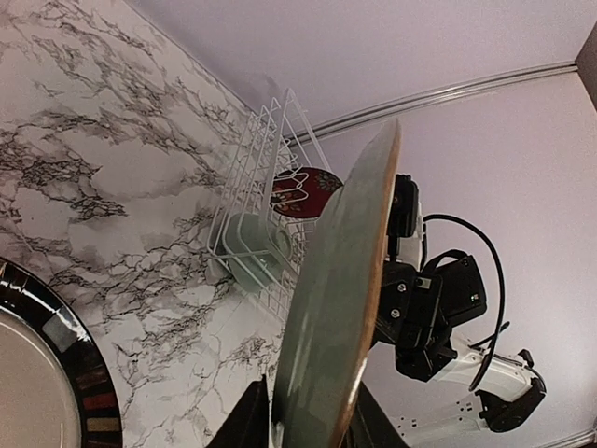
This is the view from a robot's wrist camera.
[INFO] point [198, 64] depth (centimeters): 49.5
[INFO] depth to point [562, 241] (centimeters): 62.0
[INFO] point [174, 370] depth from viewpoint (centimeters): 29.6
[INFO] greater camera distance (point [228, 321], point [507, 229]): point [507, 229]
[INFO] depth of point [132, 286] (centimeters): 28.0
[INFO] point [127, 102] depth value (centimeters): 31.8
